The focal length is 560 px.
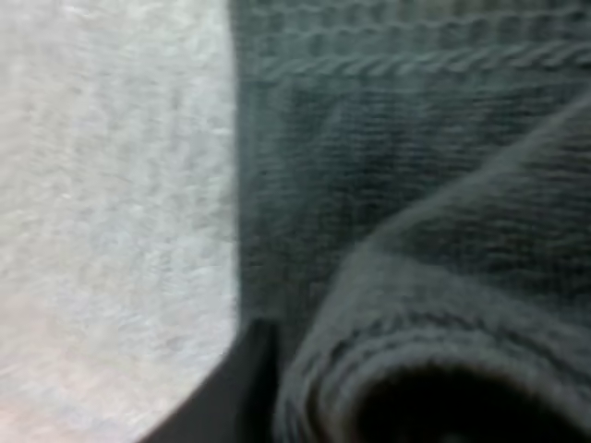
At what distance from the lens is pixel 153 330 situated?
0.615ft

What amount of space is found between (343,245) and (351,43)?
0.045m

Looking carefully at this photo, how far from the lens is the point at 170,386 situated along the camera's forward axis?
19.2 centimetres

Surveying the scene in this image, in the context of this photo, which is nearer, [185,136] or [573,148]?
[573,148]

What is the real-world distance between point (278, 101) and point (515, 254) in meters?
0.061

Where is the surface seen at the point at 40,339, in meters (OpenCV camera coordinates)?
(-0.096, 0.040, 0.207)

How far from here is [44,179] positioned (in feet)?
0.603

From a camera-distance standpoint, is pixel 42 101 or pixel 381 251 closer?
pixel 381 251

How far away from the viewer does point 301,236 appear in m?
0.134

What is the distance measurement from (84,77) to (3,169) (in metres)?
0.048

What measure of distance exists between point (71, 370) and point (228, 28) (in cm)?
13.8

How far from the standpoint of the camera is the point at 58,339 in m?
0.204

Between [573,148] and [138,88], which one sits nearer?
[573,148]

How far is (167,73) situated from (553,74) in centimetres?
10.0

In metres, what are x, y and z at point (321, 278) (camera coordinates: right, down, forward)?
(0.005, 0.011, 0.134)

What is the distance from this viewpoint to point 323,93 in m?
0.123

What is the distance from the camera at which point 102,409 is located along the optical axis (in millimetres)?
207

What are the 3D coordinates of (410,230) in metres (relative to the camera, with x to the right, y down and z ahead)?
(0.024, 0.000, 0.124)

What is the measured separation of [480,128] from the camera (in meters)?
0.114

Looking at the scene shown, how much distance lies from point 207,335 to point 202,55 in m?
0.085

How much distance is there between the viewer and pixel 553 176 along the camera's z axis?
111 mm
